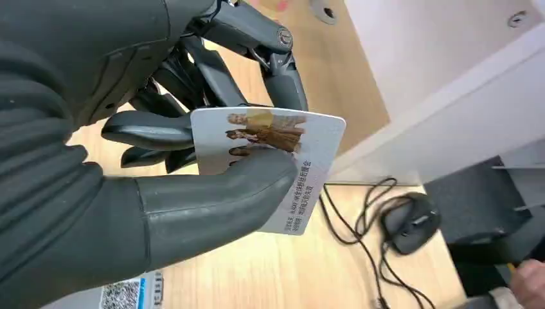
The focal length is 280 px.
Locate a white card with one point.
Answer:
(303,148)

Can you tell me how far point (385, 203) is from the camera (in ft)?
1.401

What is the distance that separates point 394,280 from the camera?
378 mm

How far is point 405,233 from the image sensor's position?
393 mm

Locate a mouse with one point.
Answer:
[410,222]

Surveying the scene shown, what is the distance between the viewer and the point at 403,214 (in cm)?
40.6
